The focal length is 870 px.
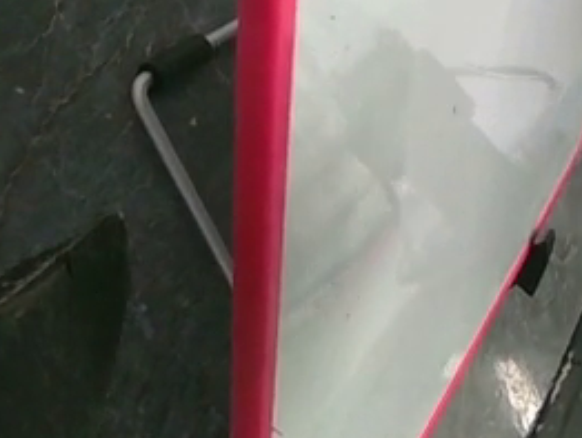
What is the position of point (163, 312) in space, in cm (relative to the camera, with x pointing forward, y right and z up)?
(26.6, -3.7, -2.7)

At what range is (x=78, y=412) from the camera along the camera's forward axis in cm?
13.4

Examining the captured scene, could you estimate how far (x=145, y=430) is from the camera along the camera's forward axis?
254mm

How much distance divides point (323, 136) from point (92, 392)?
2.05 inches

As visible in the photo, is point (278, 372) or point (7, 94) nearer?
point (278, 372)

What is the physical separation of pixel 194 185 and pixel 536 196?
163mm

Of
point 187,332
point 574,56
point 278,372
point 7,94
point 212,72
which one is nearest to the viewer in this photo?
point 278,372

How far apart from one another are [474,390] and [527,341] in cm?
6.1

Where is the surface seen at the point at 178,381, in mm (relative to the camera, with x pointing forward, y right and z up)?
(266, -32, -47)

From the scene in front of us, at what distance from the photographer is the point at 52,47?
25.1cm

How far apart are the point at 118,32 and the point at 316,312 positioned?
0.15 metres

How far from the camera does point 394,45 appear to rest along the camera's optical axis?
146 mm

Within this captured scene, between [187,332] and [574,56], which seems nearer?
[187,332]

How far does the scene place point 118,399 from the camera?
24.9 centimetres

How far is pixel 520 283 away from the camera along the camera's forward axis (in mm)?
401

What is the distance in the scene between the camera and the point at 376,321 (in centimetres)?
19.7

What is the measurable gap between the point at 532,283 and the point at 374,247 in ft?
0.80

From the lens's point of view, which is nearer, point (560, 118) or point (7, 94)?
point (7, 94)

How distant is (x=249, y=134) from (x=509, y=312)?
33.6 centimetres

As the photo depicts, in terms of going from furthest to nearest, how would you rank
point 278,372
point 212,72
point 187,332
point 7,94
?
point 212,72 → point 187,332 → point 7,94 → point 278,372

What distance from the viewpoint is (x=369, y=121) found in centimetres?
14.8

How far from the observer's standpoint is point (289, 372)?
154mm

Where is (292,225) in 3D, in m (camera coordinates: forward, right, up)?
(0.132, 0.000, -0.001)
